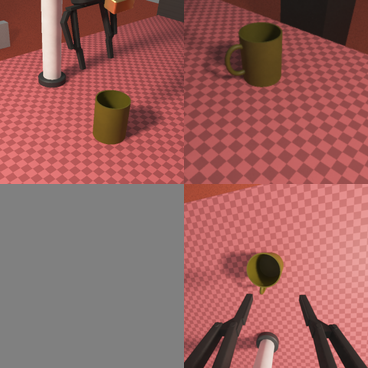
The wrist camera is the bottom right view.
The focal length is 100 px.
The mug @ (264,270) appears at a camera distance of 340 mm.
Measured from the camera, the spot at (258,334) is 410 mm away.
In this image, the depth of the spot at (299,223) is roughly 299 mm.
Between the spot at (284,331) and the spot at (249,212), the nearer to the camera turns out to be the spot at (249,212).
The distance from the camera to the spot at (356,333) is 358 mm.
